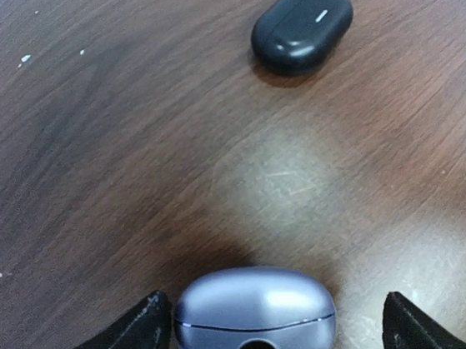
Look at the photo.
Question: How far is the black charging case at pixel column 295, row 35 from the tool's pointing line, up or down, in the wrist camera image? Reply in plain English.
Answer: You need 0.092 m up.

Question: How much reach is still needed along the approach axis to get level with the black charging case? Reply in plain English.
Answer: 0.071 m forward.

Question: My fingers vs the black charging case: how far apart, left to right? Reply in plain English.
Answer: It comes to 0.008 m right.

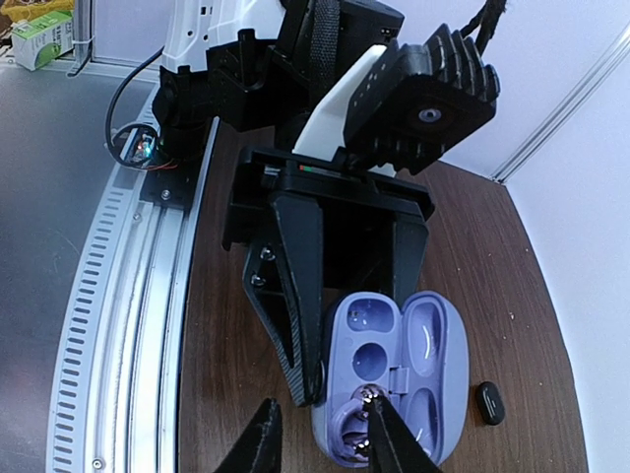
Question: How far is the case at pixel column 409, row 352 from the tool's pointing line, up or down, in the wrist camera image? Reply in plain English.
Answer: You need 0.006 m up.

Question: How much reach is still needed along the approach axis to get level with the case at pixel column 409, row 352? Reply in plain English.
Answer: 0.021 m forward.

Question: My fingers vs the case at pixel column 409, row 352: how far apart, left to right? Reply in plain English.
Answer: It comes to 0.030 m right.

